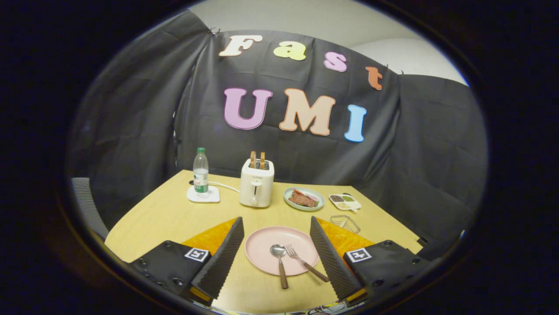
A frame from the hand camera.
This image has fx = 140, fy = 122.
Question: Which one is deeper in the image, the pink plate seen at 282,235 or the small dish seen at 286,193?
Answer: small dish

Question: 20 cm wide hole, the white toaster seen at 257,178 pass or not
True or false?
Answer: true

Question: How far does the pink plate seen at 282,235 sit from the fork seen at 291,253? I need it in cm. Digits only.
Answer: 7.9

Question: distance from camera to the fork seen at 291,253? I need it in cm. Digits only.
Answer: 32.5

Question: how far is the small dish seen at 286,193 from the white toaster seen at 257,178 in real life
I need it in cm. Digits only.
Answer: 23.2

